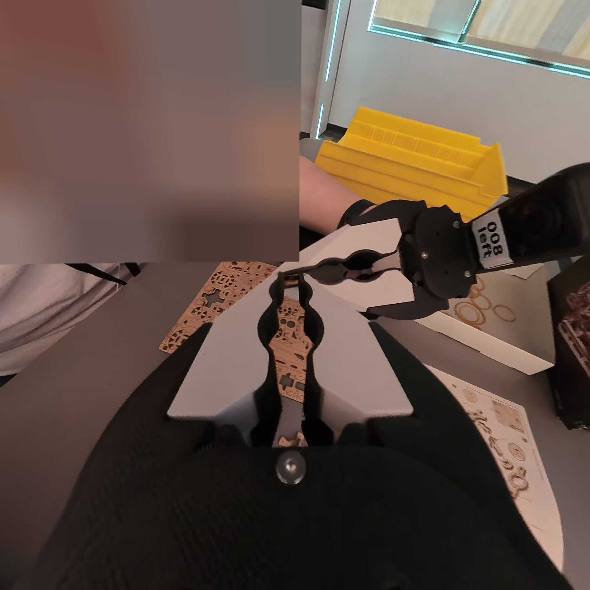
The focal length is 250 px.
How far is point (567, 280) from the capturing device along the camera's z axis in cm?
32.1

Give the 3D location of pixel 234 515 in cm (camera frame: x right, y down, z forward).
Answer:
(-1.1, 3.9, 4.4)

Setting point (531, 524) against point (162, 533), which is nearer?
point (162, 533)

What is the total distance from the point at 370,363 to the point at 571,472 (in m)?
0.326

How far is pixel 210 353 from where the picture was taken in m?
0.082

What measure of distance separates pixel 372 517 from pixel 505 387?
0.337 metres

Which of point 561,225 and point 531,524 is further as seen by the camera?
point 531,524

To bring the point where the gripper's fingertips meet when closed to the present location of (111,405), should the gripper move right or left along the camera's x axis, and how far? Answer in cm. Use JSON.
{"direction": "left", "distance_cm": 17.1}

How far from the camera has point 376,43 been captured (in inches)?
78.99

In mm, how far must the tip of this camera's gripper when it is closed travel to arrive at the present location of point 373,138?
531

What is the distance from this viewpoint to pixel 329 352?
8.2cm

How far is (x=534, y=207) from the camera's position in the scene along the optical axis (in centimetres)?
14.1

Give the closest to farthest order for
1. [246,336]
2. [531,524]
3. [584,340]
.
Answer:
1. [246,336]
2. [531,524]
3. [584,340]

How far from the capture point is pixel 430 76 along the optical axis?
200.2cm

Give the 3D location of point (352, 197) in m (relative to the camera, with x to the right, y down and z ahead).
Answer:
(0.082, -0.139, 0.353)

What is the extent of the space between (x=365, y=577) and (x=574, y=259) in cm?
64.2

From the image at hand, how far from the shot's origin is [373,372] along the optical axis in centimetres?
7.5

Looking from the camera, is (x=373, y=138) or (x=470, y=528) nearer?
(x=470, y=528)

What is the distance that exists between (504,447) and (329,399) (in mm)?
276

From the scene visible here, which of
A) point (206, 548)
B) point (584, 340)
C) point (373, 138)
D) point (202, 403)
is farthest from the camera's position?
point (373, 138)

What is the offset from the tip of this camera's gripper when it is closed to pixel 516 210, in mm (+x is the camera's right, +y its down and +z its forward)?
(139, -39, 0)

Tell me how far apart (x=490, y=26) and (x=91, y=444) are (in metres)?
2.996

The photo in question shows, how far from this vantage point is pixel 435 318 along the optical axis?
1.002 ft

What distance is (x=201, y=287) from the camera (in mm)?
325

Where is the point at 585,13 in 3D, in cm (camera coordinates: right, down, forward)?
(185.1, -179.2, 157.5)

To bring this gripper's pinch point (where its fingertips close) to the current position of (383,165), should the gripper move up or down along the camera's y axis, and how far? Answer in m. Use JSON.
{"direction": "up", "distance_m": 0.190}

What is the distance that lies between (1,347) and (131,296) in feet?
0.410
